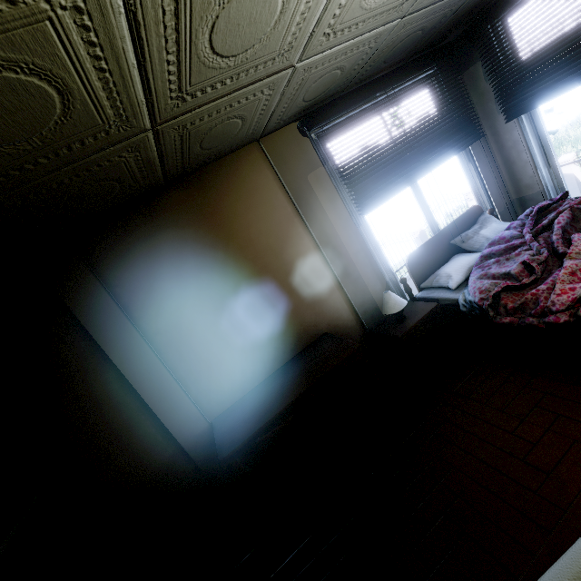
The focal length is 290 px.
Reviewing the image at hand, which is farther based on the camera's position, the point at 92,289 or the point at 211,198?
the point at 211,198

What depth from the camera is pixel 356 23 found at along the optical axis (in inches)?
71.2

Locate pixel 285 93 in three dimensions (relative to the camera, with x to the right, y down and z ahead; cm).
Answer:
(-4, -147, 217)

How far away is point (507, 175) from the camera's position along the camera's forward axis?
3.95 meters

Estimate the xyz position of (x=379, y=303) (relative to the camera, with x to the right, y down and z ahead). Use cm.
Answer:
(103, 15, 335)

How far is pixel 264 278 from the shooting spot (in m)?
2.88

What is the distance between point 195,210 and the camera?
2656 mm

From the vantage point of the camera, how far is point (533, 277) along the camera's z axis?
89.7 inches

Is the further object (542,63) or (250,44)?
(542,63)

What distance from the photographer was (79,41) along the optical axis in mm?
913

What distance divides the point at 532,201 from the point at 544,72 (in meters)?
1.53

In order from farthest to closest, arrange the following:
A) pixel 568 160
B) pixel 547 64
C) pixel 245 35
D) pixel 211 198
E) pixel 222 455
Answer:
1. pixel 568 160
2. pixel 547 64
3. pixel 211 198
4. pixel 222 455
5. pixel 245 35

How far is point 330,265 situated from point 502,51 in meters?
3.09

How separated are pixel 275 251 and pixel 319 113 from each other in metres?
1.38

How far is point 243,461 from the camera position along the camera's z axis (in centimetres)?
238

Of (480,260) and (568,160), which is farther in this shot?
(568,160)

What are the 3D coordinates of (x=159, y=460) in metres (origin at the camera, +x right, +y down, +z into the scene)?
(-1.17, 1.52, 2.60)

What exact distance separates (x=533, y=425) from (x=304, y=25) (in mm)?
2806

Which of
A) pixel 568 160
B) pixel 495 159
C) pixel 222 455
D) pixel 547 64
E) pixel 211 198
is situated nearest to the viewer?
pixel 222 455

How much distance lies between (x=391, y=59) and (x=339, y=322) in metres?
2.70

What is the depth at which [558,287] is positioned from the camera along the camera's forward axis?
1978mm

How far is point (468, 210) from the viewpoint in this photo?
365cm

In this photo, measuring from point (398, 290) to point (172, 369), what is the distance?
2.56 meters
